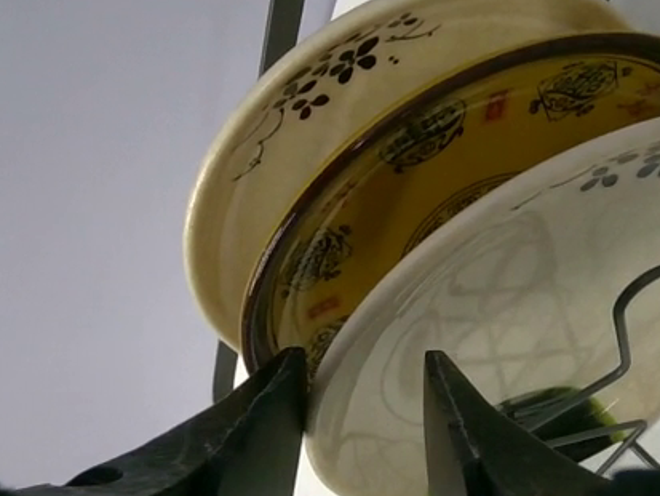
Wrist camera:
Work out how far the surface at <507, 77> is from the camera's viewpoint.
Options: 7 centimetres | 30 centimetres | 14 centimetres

14 centimetres

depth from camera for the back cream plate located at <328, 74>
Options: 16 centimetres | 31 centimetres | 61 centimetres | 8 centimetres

16 centimetres

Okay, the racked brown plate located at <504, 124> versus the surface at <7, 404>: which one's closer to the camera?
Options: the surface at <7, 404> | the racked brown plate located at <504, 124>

the racked brown plate located at <504, 124>

